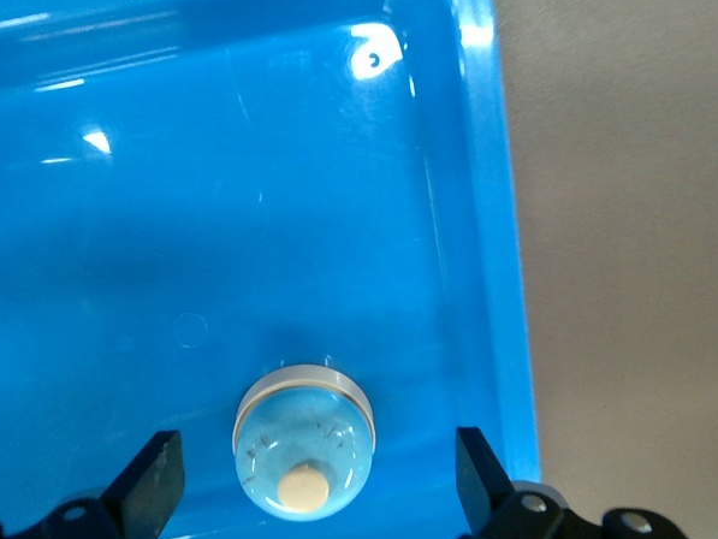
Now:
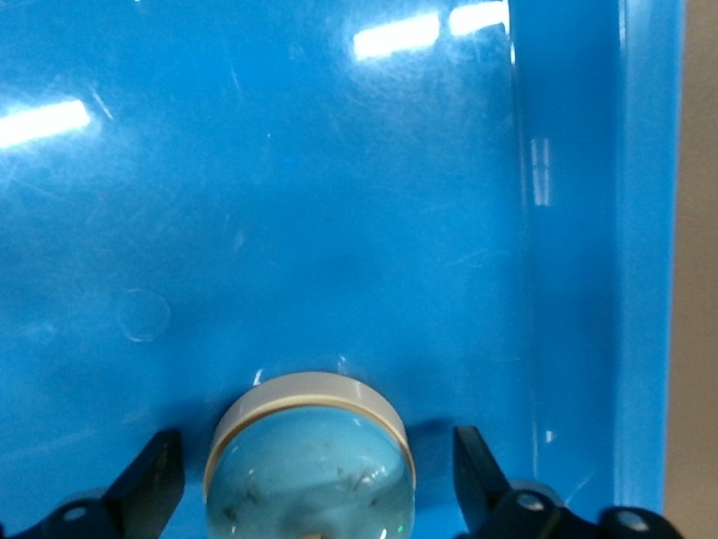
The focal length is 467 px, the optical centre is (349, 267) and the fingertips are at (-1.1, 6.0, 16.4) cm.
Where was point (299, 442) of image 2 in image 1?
[292, 408]
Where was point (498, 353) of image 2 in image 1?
[430, 347]
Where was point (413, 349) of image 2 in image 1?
[373, 347]
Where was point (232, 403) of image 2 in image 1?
[250, 387]
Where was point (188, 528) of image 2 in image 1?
[224, 475]
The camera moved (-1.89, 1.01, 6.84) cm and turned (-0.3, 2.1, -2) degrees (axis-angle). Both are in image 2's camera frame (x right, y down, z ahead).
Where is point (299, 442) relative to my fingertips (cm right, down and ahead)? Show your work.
Match in image 1: (292, 408)
Lens distortion: small
Without the rotation = (292, 408) rotated by (0.3, -2.1, 2) degrees = (270, 404)
Disparity in y = 404 - 442 = -38 px
Pixels from centre = 404 - 267 = 137 px
Depth = (focal length * move down - pixels from centre * move ahead) / disparity = (467 * 1.01 - 137 * 6.84) / (-38) = (471.67 - 937.08) / (-38) = -465.41 / (-38) = 12.2 cm
Right of the camera = (x - centre x) * depth / focal length = (299 - 349) * 12.2 / 467 = -1.3 cm
Down from the camera = (y - centre y) * depth / focal length = (442 - 267) * 12.2 / 467 = 4.6 cm
From the fingertips = (right, down, depth) - fingertips = (-1.3, 4.6, 12.2) - (-1.1, 6.0, 16.4) = (-0.2, -1.4, -4.2) cm
Between the fingers? no
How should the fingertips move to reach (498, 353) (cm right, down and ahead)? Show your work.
Match in image 1: (430, 347)
Lens distortion: small
Without the rotation = (430, 347) rotated by (0.3, -2.1, 2) degrees = (410, 347)
Disparity in x = 410 - 498 = -88 px
Pixels from centre = 410 - 349 = 61 px
Depth = (focal length * move right - pixels from centre * move ahead) / disparity = (467 * (-1.89) - 61 * 6.84) / (-88) = (-882.63 - 417.24) / (-88) = -1299.87 / (-88) = 14.8 cm
Right of the camera = (x - centre x) * depth / focal length = (498 - 349) * 14.8 / 467 = 4.7 cm
Down from the camera = (y - centre y) * depth / focal length = (353 - 267) * 14.8 / 467 = 2.7 cm
From the fingertips = (right, down, depth) - fingertips = (4.7, 2.7, 14.8) - (-1.1, 6.0, 16.4) = (5.8, -3.3, -1.6) cm
Between the fingers? no
